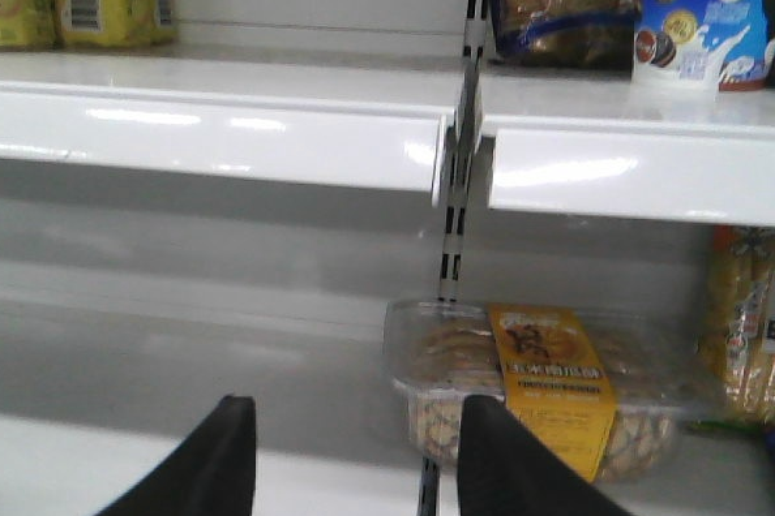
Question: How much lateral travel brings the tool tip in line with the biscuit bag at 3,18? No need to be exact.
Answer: 231 millimetres to the left.

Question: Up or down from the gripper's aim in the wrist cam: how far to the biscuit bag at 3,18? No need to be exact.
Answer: 78 millimetres up.

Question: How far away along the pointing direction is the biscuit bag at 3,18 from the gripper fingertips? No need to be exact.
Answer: 368 millimetres.

